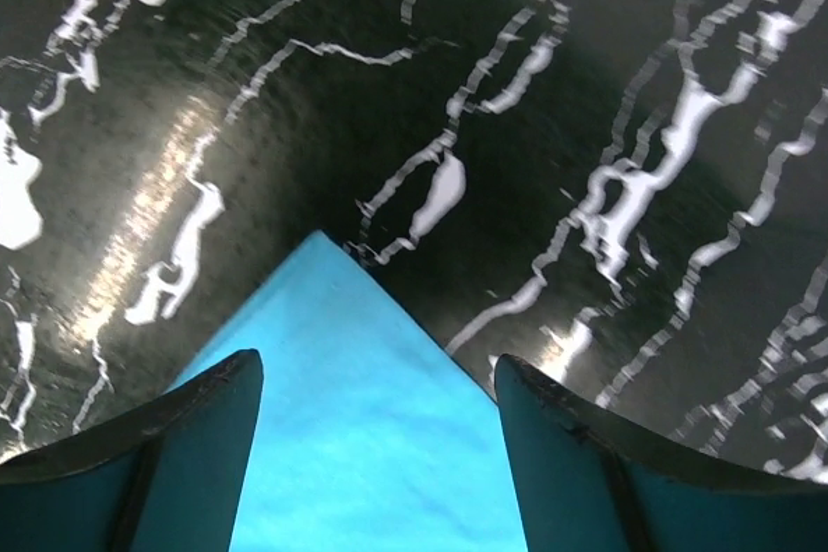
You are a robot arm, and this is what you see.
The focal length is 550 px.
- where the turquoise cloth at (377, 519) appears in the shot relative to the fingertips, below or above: below
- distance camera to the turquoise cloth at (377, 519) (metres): 0.201
